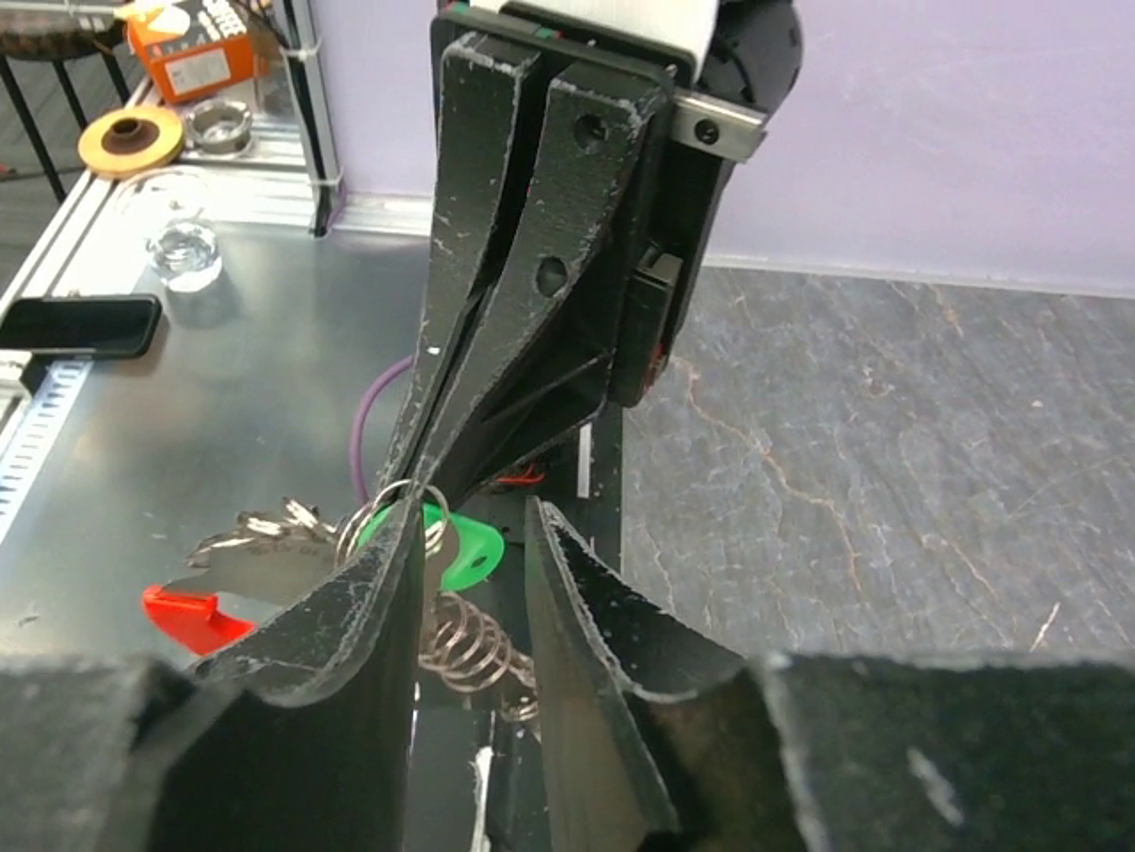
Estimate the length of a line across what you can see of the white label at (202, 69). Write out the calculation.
Physical size ~ 6.8 cm
Opposite edges: (171, 79), (226, 63)
Size in the image = sqrt((226 - 171)**2 + (79 - 63)**2) = 57 px
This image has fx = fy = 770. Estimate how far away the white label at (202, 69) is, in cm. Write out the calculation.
Depth = focal length * physical size / size in the image = 770 * 6.8 / 57 = 91.9 cm
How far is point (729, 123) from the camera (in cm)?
16.2
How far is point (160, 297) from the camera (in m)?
0.761
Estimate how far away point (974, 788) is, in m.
0.031
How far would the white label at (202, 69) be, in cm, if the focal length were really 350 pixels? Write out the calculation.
Depth = focal length * physical size / size in the image = 350 * 6.8 / 57 = 41.8 cm
